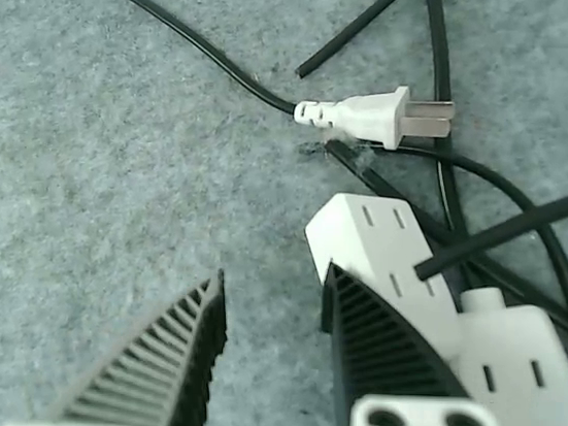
The real-world distance between the spot at pixel (274, 223) and the white outlet socket at (383, 251) is approximately 49 millimetres.
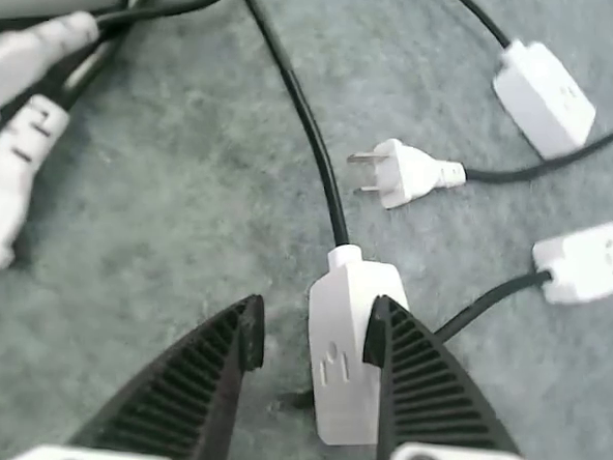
The real-world distance between the spot at pixel (559, 30) and the white socket at (345, 346) is approximately 247 millimetres.
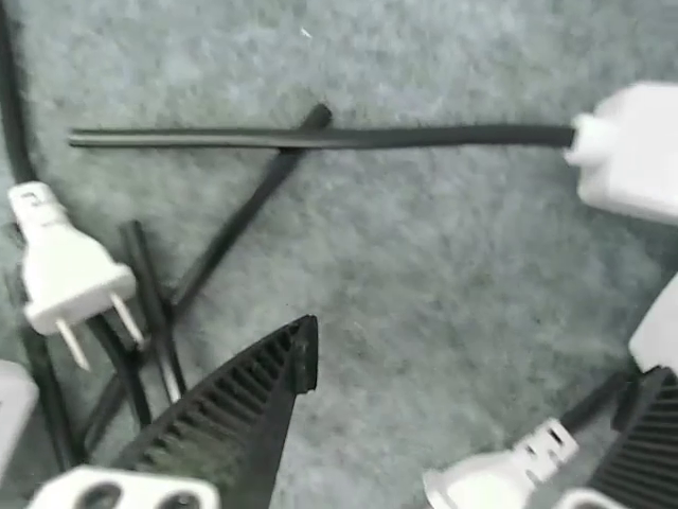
The real-world distance between the spot at pixel (39, 276) and the prong-down plug at (64, 266) is approximately 6 millimetres.
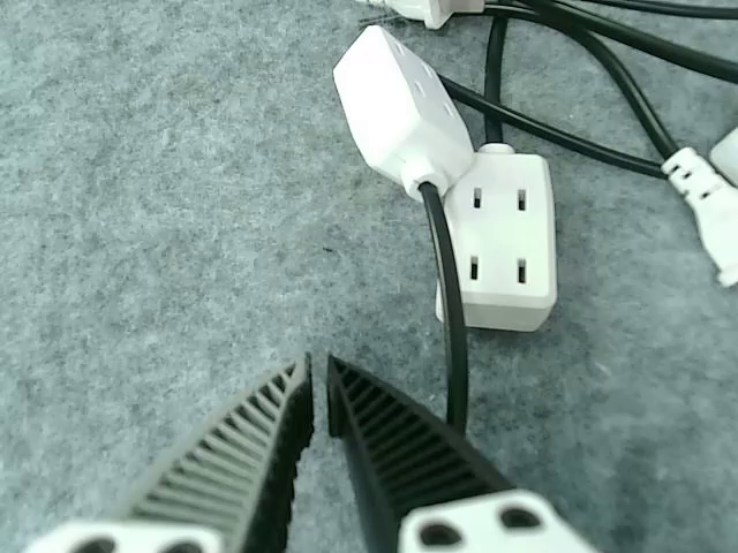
The real-world distance between the spot at pixel (128, 475) and the spot at pixel (96, 207) is approximately 88 millimetres.
